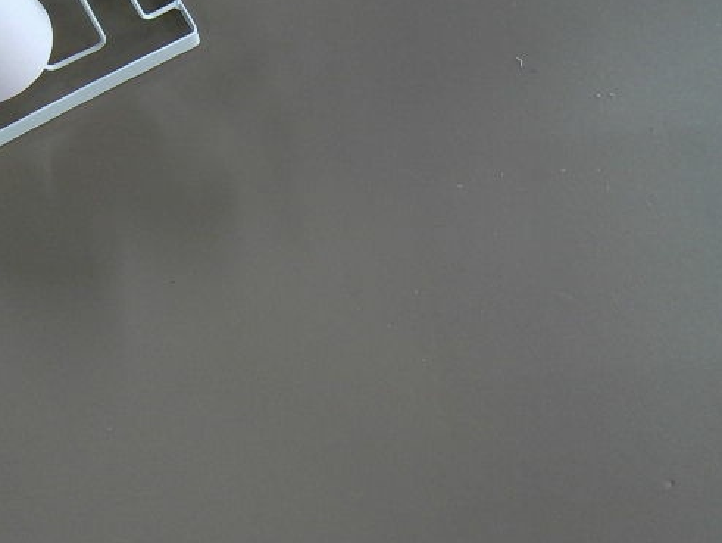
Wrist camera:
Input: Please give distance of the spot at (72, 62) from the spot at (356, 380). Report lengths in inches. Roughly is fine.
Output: It's about 11 in.
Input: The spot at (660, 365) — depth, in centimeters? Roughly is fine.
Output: Its depth is about 45 cm.
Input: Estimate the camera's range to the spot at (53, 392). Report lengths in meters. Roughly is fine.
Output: Around 0.41 m.
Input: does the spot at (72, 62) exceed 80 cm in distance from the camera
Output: No.
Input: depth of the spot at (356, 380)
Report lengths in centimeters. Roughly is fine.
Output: It's 43 cm away.
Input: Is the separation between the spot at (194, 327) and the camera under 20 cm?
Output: No.
